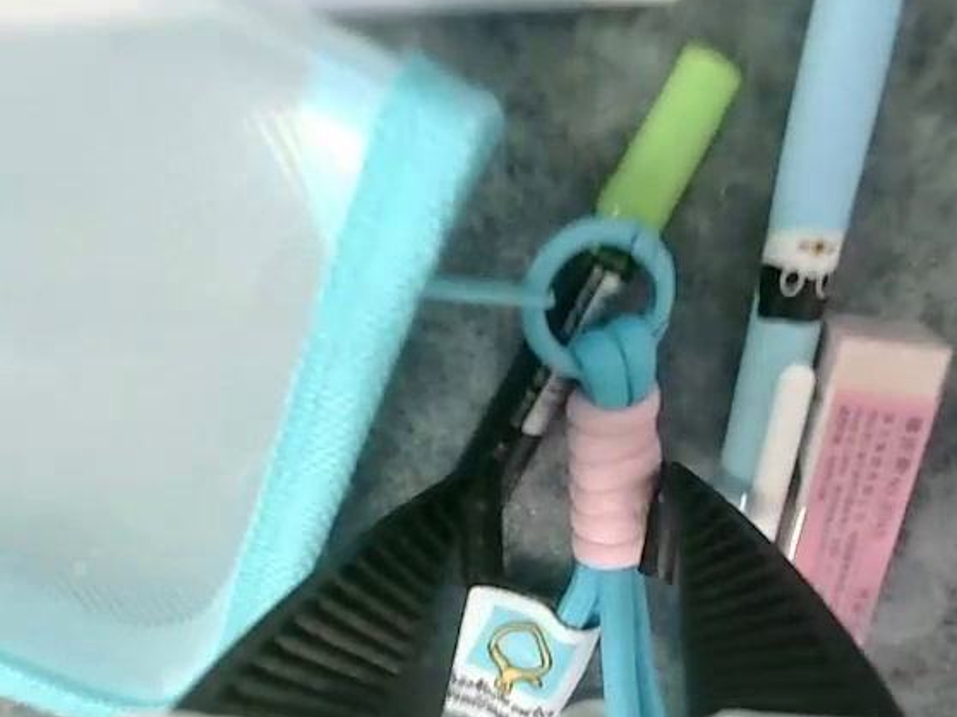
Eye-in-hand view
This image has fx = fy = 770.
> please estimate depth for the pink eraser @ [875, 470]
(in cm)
roughly 12.4cm
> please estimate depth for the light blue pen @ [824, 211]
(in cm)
roughly 11.4cm
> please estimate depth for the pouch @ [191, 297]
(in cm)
roughly 12.5cm
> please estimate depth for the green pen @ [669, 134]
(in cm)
roughly 11.4cm
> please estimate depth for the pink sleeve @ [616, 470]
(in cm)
roughly 12.1cm
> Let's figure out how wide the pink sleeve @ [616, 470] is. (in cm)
roughly 1.4cm
